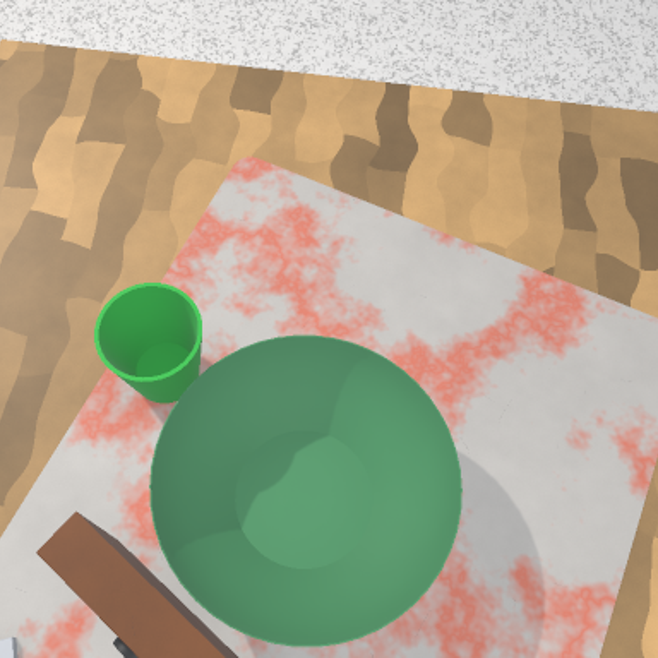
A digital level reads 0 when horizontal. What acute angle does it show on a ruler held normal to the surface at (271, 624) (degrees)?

33

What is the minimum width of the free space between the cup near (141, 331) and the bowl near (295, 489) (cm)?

0.9

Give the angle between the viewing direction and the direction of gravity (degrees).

24

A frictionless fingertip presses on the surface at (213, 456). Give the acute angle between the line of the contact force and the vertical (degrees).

45

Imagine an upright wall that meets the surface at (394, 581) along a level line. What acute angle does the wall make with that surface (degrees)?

38

